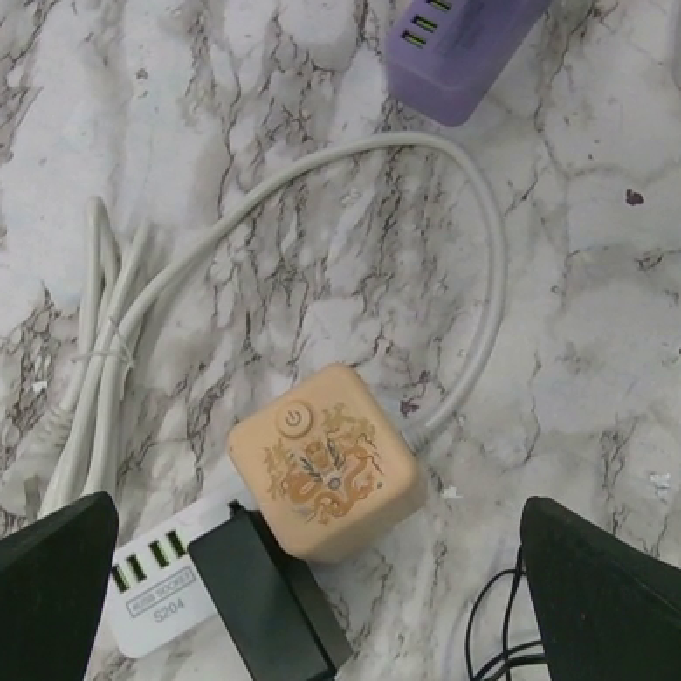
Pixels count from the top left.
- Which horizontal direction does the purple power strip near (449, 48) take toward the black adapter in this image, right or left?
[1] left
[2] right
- 1
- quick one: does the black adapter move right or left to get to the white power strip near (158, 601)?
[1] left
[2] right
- 1
